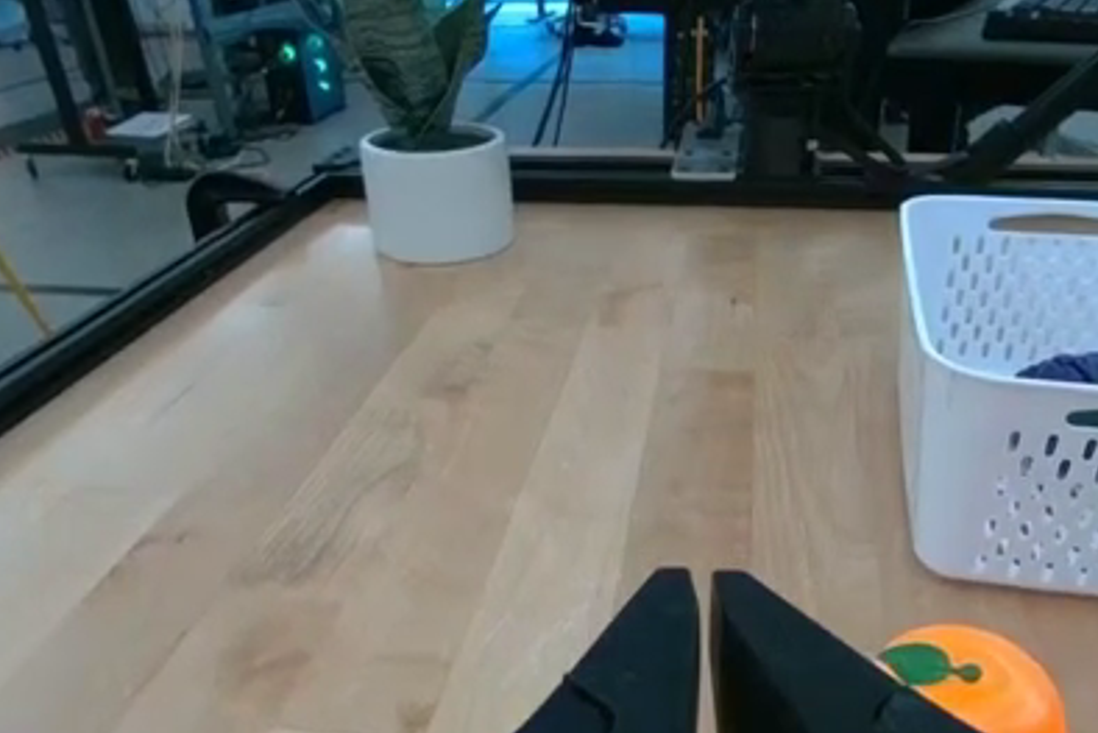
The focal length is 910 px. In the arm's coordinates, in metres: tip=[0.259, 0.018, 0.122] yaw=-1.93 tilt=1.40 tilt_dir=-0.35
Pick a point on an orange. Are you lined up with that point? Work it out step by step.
Orange: pixel (962, 664)
Where the gripper would land if lowered vertically: below the picture
Offset right in the picture ≈ 0.074 m
Offset up in the picture ≈ 0.087 m
Picture right, in the arm's axes = (cos(yaw), sin(yaw)) = (cos(-1.93), sin(-1.93)) = (-0.352, -0.936)
Picture up, in the arm's axes = (-sin(yaw), cos(yaw)) = (0.936, -0.352)
Move = offset right × picture right + offset up × picture up = 0.074 × (-0.352, -0.936) + 0.087 × (0.936, -0.352) = (0.055, -0.100) m
Target = tip + move = (0.259, 0.018) + (0.055, -0.100) = (0.314, -0.082) m
Distance to move = √(0.055² + (-0.100)²) = 0.114 m
Lined up (within 0.02 m)? 0.114 ≥ 0.02, so no
